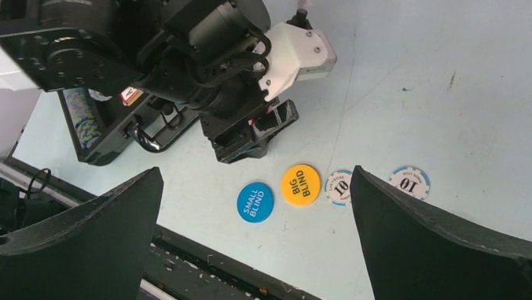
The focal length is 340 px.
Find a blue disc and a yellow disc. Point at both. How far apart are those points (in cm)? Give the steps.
Blue disc: at (256, 196), depth ≈ 43.1 cm
Yellow disc: at (300, 182), depth ≈ 41.0 cm
Offset in the image plane ≈ 5.7 cm
Depth offset = 43.1 − 41.0 = 2.1 cm
Straight-line distance = √(offset in the image plane² + depth offset²) = √(5.7² + 2.1²) = 6.1 cm
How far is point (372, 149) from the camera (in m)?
0.39
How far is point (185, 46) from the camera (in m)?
0.24
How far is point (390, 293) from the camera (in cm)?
10.5
